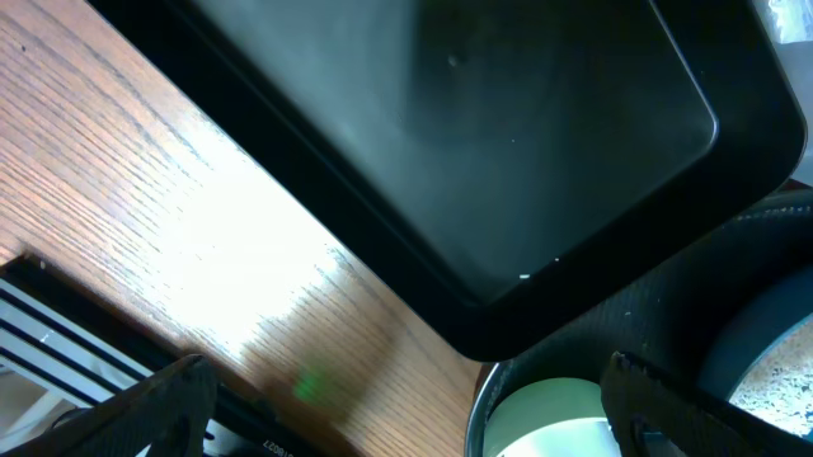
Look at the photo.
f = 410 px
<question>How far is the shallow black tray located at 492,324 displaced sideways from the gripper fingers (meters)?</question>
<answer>0.049 m right</answer>
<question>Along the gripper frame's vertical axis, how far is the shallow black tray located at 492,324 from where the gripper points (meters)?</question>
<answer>0.086 m down</answer>
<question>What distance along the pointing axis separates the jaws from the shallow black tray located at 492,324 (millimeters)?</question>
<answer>~125 mm</answer>
